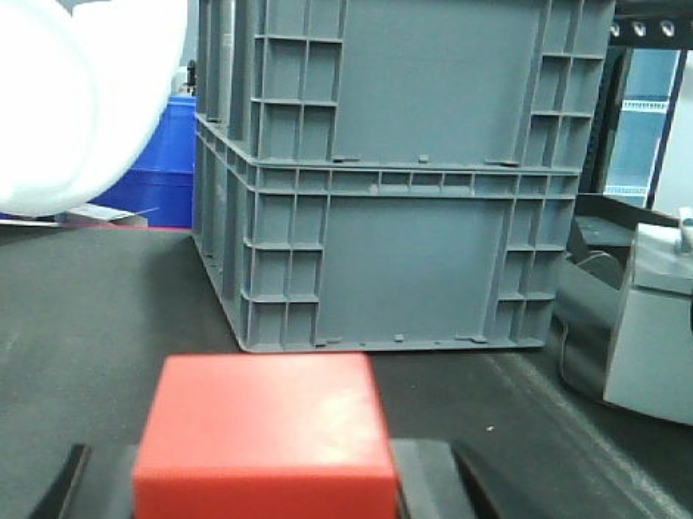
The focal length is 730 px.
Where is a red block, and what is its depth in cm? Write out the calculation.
Pixel: (267, 479)
Edges: (136, 513), (394, 511)
Apparent span = √((394 - 136)² + (513 - 511)²) = 258 px
Real span ≈ 3.1 cm
Depth = focal length × real span / apparent span = 730 × 3.1 / 258 = 8.8 cm
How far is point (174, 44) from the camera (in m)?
1.412
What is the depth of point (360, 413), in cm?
9.7
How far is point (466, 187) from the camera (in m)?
0.831
